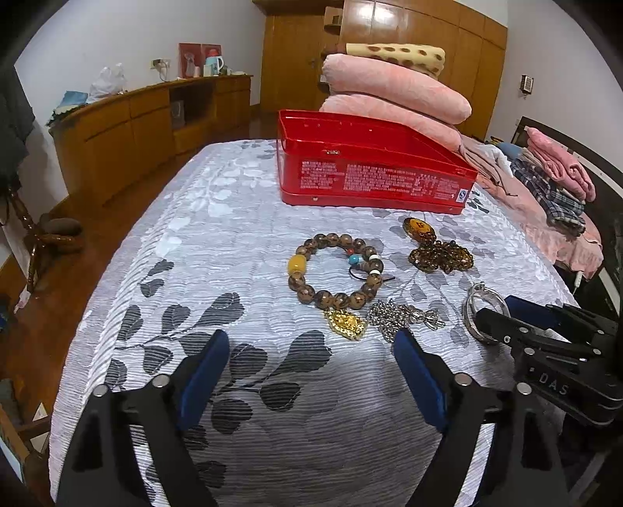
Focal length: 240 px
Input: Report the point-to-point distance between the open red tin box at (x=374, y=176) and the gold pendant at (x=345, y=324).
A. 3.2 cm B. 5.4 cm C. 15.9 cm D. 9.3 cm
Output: C
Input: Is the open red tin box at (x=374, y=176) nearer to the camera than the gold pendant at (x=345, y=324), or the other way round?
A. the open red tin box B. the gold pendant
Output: B
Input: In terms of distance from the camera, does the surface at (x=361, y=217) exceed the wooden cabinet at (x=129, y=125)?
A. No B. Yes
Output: A
